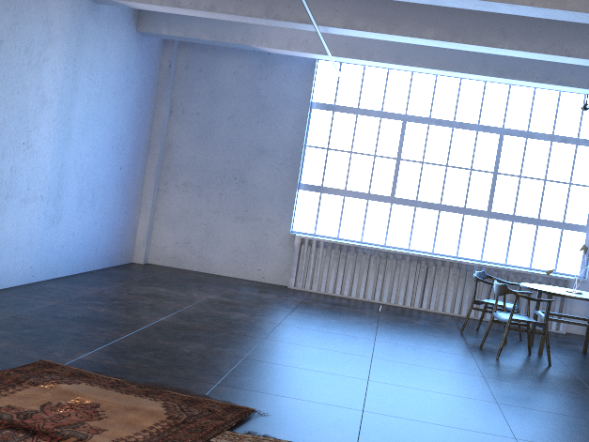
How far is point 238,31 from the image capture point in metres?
11.8

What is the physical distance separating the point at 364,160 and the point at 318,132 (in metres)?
0.85

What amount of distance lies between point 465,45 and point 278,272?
17.3ft

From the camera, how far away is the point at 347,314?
11.1m

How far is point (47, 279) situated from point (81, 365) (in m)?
4.30

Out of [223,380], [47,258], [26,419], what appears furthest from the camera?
[47,258]

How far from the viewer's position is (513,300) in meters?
12.8

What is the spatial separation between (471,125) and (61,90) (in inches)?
254

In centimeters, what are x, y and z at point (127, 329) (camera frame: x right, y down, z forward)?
(-157, 102, 777)

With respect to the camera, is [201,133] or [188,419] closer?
[188,419]

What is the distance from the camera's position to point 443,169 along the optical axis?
13196 millimetres

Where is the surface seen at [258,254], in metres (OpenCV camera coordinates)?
(-0.58, 0.55, 13.46)

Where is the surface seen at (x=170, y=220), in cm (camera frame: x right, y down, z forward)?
(-204, -1, 1363)

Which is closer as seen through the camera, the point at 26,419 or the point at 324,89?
the point at 26,419

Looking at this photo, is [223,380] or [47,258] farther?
[47,258]

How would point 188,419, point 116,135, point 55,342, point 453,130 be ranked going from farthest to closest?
point 453,130 → point 116,135 → point 55,342 → point 188,419

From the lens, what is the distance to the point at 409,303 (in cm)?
1295

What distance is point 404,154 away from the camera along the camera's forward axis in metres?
13.3

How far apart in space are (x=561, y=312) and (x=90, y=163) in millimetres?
7411

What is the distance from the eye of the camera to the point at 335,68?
11.7m

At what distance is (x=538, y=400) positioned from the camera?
7.41 metres

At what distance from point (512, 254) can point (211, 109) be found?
17.5ft

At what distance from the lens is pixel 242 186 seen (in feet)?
44.2
